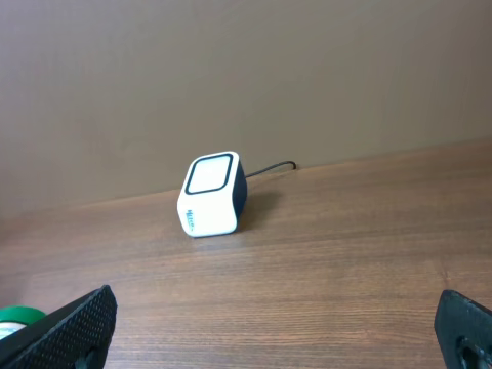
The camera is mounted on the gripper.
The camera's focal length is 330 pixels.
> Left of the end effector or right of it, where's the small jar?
left
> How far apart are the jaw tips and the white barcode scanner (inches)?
16.0
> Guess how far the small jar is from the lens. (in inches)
13.3
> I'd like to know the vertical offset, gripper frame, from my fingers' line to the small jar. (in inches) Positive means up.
-7.7
